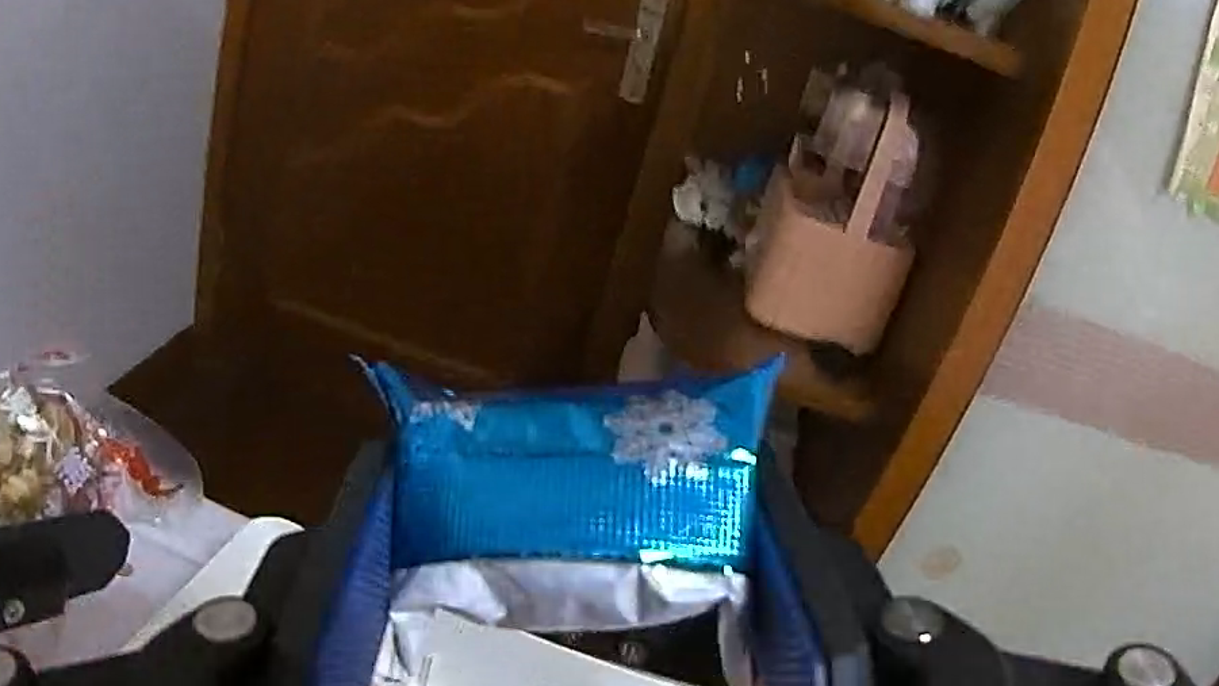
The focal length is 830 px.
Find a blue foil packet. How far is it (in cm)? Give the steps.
Location: (640, 470)
Edges: (396, 469), (757, 463)
Size in pixels = √((757 - 396)² + (469 - 463)²) = 361 px
Physical size ≈ 4.6 cm
Distance = focal length · physical size / size in pixels = 830 · 4.6 / 361 = 10.6 cm
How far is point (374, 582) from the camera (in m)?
0.09
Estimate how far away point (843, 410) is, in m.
0.89
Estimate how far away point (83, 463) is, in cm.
14.4
